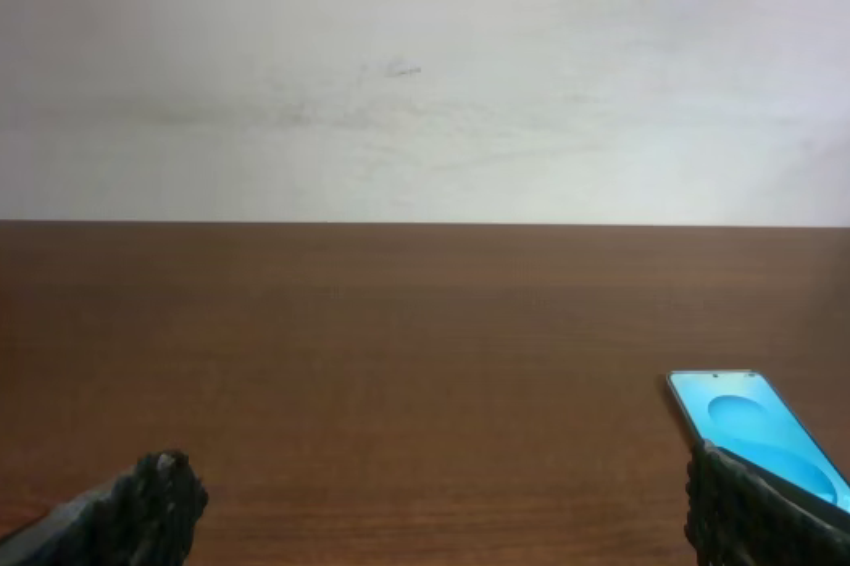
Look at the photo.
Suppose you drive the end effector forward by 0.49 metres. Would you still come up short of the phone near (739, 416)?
no
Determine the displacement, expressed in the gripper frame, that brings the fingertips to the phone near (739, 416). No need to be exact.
right by 19 centimetres; down by 15 centimetres; forward by 20 centimetres
